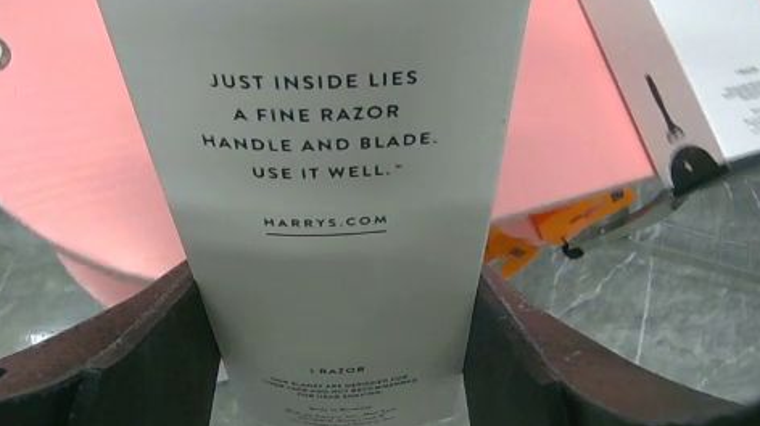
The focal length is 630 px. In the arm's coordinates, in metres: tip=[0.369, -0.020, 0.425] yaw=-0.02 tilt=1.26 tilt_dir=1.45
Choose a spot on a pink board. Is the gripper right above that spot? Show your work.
Pink board: at (42, 131)
Where the gripper would land: (346, 266)
Gap right in the picture: about -0.083 m
Gap up in the picture: about 0.046 m
Picture right, in the arm's axes = (cos(yaw), sin(yaw)) = (cos(-0.02), sin(-0.02)) = (1.000, -0.020)
Picture up, in the arm's axes = (-sin(yaw), cos(yaw)) = (0.020, 1.000)
Move = gap right * picture right + gap up * picture up = -0.083 * (1.000, -0.020) + 0.046 * (0.020, 1.000) = (-0.082, 0.048) m
Target = tip + move = (0.369, -0.020) + (-0.082, 0.048) = (0.287, 0.028) m
Length of the move = sqrt((-0.082)^2 + 0.048^2) = 0.095 m
Lined up (within 0.02 m)? 0.095 >= 0.02, so no
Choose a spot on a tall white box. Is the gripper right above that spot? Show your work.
Tall white box: at (718, 100)
Where the gripper would land: (346, 266)
Gap right in the picture: about 0.138 m
Gap up in the picture: about 0.075 m
Picture right, in the arm's axes = (cos(yaw), sin(yaw)) = (cos(-0.02), sin(-0.02)) = (1.000, -0.020)
Picture up, in the arm's axes = (-sin(yaw), cos(yaw)) = (0.020, 1.000)
Move = gap right * picture right + gap up * picture up = 0.138 * (1.000, -0.020) + 0.075 * (0.020, 1.000) = (0.140, 0.072) m
Target = tip + move = (0.369, -0.020) + (0.140, 0.072) = (0.509, 0.052) m
Length of the move = sqrt(0.140^2 + 0.072^2) = 0.157 m
Lined up (within 0.02 m)? 0.157 >= 0.02, so no
